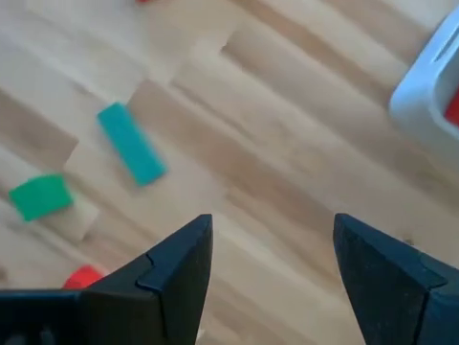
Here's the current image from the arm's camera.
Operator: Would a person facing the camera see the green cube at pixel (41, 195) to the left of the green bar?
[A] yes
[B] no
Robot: B
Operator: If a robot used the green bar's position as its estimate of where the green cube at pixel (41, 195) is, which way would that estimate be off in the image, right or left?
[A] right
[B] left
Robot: A
